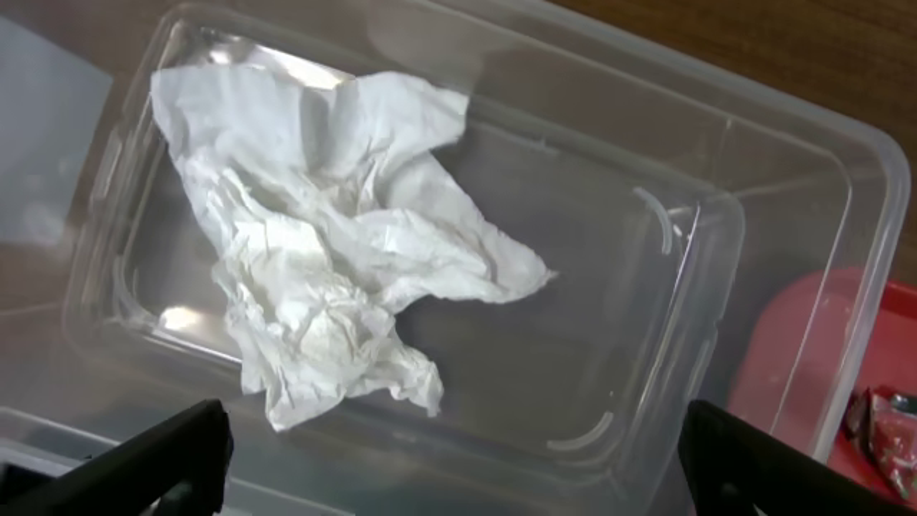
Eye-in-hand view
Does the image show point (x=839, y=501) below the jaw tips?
Yes.

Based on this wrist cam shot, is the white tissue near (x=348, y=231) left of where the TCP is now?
Yes.

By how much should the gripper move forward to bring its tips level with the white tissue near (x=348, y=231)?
Approx. 131 millimeters.

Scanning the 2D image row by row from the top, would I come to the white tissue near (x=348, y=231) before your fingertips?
Yes.

